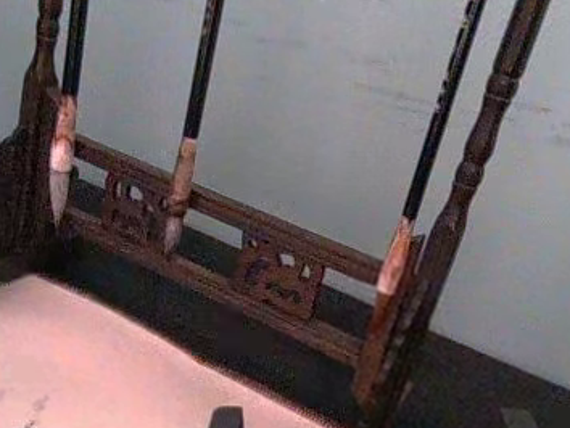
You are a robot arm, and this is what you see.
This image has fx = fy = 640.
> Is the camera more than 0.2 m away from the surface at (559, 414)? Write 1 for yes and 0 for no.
1
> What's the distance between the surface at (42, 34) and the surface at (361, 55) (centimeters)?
It's about 20.9 cm.
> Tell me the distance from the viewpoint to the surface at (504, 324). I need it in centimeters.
That's 45.2 cm.
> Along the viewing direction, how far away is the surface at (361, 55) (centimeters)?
45.5 cm or so.
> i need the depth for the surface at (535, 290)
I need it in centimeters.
It's roughly 43.5 cm from the lens.
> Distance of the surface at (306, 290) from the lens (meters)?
About 0.328 m from the camera.
